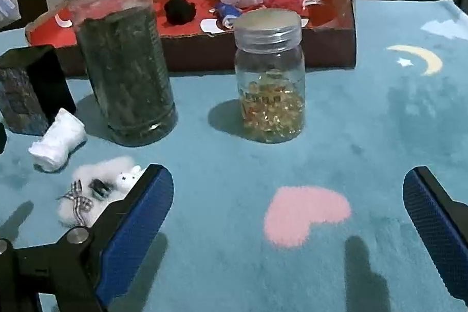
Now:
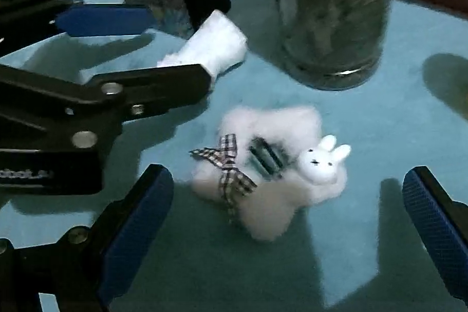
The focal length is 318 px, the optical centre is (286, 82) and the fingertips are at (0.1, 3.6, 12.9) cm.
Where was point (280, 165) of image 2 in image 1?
[108, 190]
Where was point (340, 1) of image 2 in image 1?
[122, 79]
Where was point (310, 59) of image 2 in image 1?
[122, 126]
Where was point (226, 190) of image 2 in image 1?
[77, 210]
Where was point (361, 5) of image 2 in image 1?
[138, 79]
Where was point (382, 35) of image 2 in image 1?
[165, 97]
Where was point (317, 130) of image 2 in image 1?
[129, 165]
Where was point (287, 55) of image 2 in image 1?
[112, 130]
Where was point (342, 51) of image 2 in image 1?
[140, 115]
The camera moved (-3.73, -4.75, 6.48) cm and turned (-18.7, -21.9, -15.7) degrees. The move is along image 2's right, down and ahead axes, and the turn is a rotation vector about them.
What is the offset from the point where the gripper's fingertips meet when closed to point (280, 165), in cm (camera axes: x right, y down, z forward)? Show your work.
In image 1: (108, 190)
Lens distortion: too large to triangulate
Estimated depth: about 12.0 cm
Right of the camera = (x - centre x) * depth / focal length = (280 - 286) * 12.0 / 318 = -0.2 cm
Down from the camera = (y - centre y) * depth / focal length = (165 - 82) * 12.0 / 318 = 3.1 cm
Offset = (right, down, depth) - fingertips = (-0.2, 3.1, 12.0) - (0.1, 3.6, 12.9) = (-0.3, -0.5, -0.9) cm
Would closing now pinch that exact spot? yes
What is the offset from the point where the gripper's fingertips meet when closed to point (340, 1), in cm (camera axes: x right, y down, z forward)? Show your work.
In image 1: (122, 79)
Lens distortion: too large to triangulate
Estimated depth: about 12.2 cm
Right of the camera: about 2.2 cm
Down from the camera: about -3.2 cm
Offset = (right, down, depth) - fingertips = (2.2, -3.2, 12.2) - (0.1, 3.6, 12.9) = (2.1, -6.8, -0.7) cm
Would closing now pinch that exact spot? no
